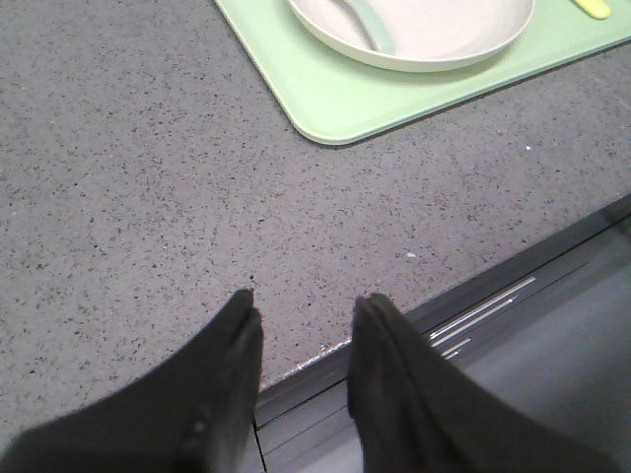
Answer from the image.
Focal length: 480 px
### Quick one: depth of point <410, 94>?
38.7 cm

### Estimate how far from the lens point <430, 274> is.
30.9 cm

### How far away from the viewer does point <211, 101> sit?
37.5 cm

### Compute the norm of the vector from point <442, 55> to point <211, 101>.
19.7 cm

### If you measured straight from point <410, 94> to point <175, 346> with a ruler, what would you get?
25.6 cm

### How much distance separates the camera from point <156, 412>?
6.9 cm

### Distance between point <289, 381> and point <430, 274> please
11.0 cm

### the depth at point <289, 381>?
27.6 cm

